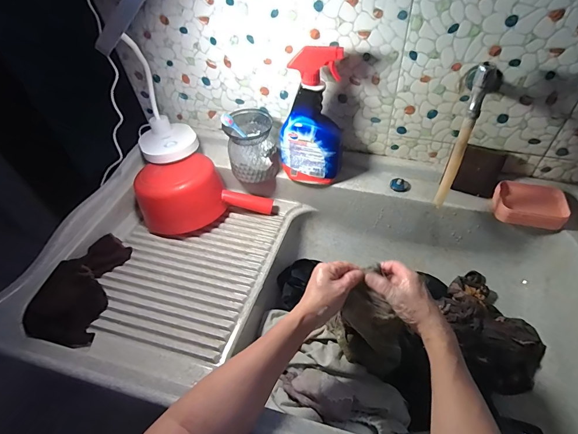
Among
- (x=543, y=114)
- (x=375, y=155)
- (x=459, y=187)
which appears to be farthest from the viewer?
(x=375, y=155)

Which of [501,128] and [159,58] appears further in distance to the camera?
[159,58]

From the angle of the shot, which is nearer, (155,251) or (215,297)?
(215,297)

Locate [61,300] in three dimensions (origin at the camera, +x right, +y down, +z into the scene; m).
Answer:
(-0.384, 0.141, 0.608)

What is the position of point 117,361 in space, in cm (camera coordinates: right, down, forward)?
(-25.5, 21.7, 53.2)

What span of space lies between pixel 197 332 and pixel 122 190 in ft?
1.253

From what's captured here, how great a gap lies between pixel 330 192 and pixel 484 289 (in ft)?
1.295

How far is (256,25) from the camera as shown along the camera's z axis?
0.625 m

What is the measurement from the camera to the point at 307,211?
2.632 feet

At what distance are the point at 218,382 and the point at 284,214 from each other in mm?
421

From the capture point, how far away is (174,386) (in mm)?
500

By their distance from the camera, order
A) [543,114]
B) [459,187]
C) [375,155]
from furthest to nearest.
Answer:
[375,155] → [459,187] → [543,114]

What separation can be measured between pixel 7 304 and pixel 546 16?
3.092ft

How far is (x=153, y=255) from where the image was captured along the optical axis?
2.335ft

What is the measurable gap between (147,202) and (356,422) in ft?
1.803

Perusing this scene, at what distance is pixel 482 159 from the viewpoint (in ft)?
2.119

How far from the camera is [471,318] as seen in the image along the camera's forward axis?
62.4 cm

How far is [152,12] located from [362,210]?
0.576 m

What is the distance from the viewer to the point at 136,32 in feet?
2.281

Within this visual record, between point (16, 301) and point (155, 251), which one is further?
point (155, 251)

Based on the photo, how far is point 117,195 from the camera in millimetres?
767

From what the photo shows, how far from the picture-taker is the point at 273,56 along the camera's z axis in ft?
2.171

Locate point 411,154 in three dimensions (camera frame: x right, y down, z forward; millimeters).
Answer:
(267, -137, 724)
